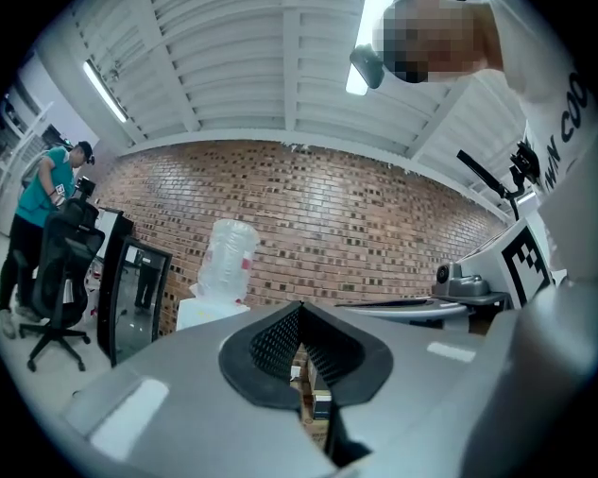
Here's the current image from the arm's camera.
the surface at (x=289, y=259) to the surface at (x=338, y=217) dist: 52.0 cm
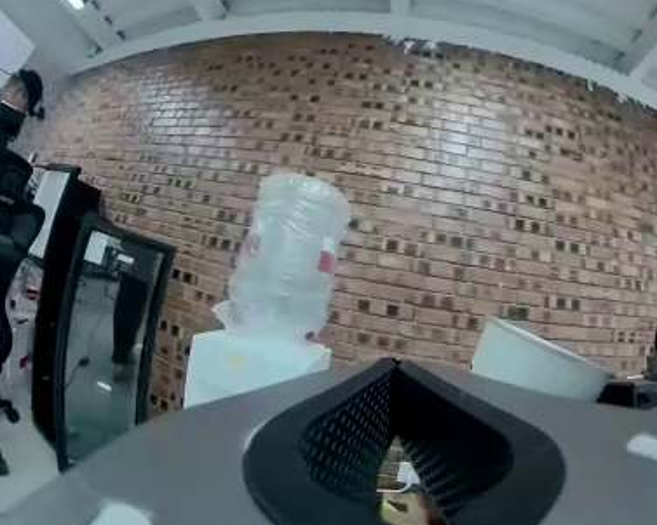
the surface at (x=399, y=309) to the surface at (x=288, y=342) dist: 42.9 cm
